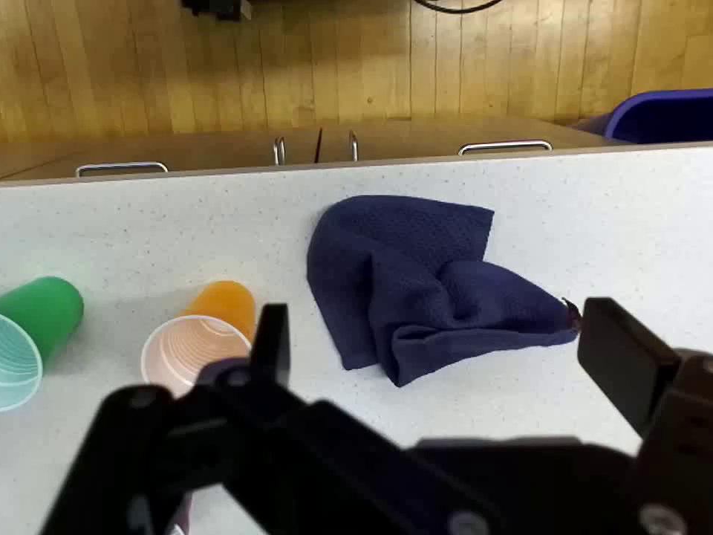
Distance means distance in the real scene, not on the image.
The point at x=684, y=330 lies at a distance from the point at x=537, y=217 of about 8 inches.
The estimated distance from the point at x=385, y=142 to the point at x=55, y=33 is 34 inches.
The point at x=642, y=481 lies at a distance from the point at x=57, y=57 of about 57 inches.
